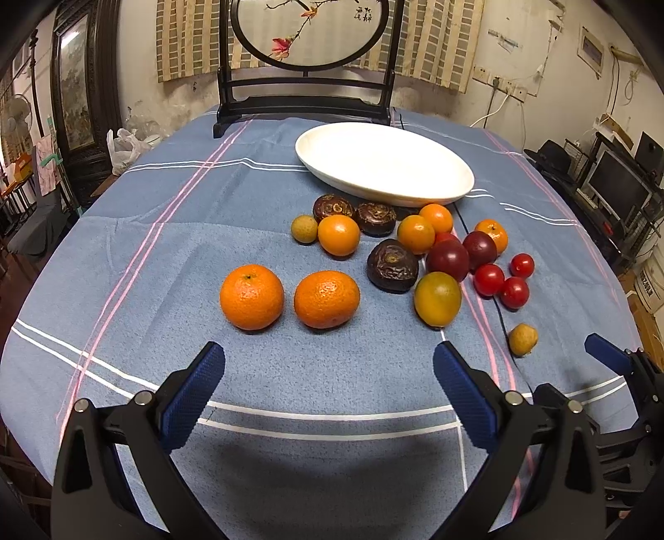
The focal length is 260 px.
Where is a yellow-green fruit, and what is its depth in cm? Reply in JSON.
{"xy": [303, 227], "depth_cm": 22.4}
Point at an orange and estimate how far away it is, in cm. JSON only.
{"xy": [250, 293], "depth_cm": 15.6}
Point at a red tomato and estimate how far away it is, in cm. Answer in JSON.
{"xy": [489, 278], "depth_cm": 19.9}
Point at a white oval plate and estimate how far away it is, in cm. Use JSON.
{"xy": [374, 162], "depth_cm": 35.2}
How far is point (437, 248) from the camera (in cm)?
19.9
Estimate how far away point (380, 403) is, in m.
0.147
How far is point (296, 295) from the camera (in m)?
0.163
